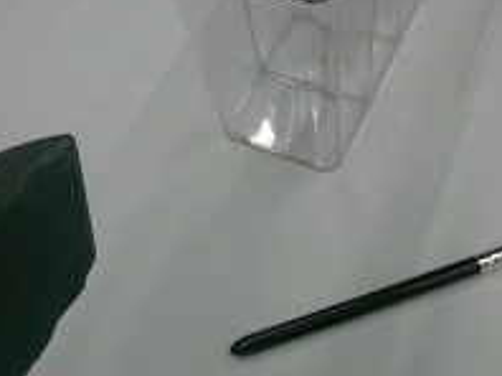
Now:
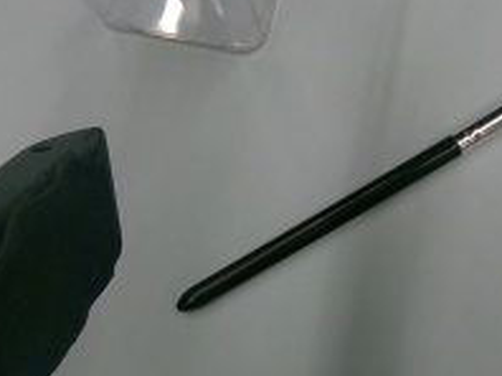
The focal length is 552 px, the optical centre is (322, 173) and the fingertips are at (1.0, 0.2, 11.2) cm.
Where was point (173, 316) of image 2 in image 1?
[224, 358]
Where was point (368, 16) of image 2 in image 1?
[421, 162]
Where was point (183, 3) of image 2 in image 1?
[286, 129]
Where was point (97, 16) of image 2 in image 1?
[222, 127]
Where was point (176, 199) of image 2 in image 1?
[246, 267]
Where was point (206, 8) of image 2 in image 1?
[302, 136]
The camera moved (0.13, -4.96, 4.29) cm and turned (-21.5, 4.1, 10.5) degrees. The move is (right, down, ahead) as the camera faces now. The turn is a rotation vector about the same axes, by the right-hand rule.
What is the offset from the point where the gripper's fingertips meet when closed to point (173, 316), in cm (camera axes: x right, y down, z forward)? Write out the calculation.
Match in image 1: (224, 358)
Lens distortion: small
Without the rotation = (224, 358) rotated by (21.5, -4.1, -10.5) degrees = (205, 164)
Shift in y = 164 − 316 = -152 px
Pixels from centre = 164 − 173 = -9 px
Depth = (focal length × move down − pixels from centre × move ahead) / shift = (552 × (-4.96) − (-9) × 4.29) / (-152) = (-2737.92 − (-38.61)) / (-152) = -2699.31 / (-152) = 17.8 cm
Right of the camera = (x − centre x) × depth / focal length = (173 − 322) × 17.8 / 552 = -4.8 cm
Down from the camera = (y − centre y) × depth / focal length = (316 − 173) × 17.8 / 552 = 4.6 cm
From the fingertips = (right, down, depth) − fingertips = (-4.8, 4.6, 17.8) − (1.0, 0.2, 11.2) = (-5.8, 4.4, 6.6) cm
Would the fingertips close on that exact spot? no
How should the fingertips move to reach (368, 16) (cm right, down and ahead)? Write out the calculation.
Match in image 1: (421, 162)
Lens distortion: small
Without the rotation = (421, 162) rotated by (21.5, -4.1, -10.5) degrees = (363, -71)
Shift in y = -71 − 16 = -87 px
Pixels from centre = -71 − 173 = -244 px
Depth = (focal length × move down − pixels from centre × move ahead) / shift = (552 × (-4.96) − (-244) × 4.29) / (-87) = (-2737.92 − (-1046.76)) / (-87) = -1691.16 / (-87) = 19.4 cm
Right of the camera = (x − centre x) × depth / focal length = (368 − 322) × 19.4 / 552 = 1.6 cm
Down from the camera = (y − centre y) × depth / focal length = (16 − 173) × 19.4 / 552 = -5.5 cm
From the fingertips = (right, down, depth) − fingertips = (1.6, -5.5, 19.4) − (1.0, 0.2, 11.2) = (0.6, -5.7, 8.2) cm
Would the fingertips close on that exact spot? no
